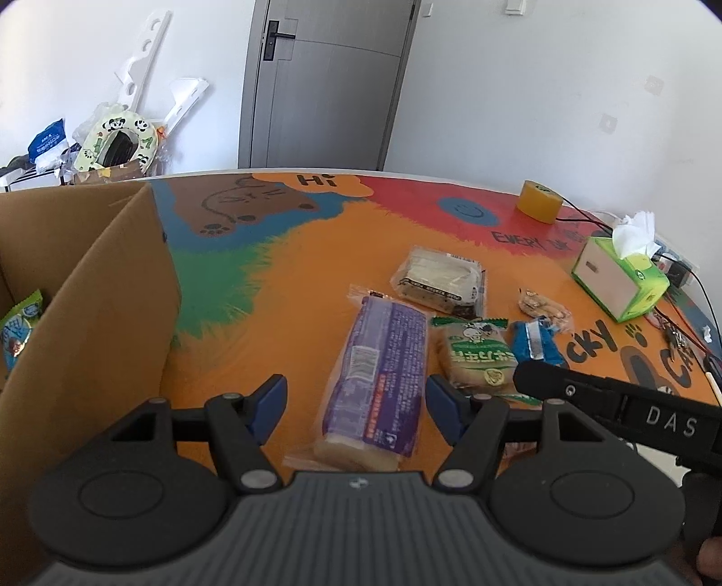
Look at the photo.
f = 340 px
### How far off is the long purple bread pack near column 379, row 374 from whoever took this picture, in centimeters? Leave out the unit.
16.4

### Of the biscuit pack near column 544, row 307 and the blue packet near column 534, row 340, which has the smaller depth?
blue packet

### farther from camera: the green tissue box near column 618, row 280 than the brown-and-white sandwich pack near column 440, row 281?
Yep

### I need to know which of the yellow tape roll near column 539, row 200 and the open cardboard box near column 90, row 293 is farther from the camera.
yellow tape roll

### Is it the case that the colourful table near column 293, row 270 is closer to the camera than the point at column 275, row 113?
Yep

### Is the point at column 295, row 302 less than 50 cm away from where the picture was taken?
Yep

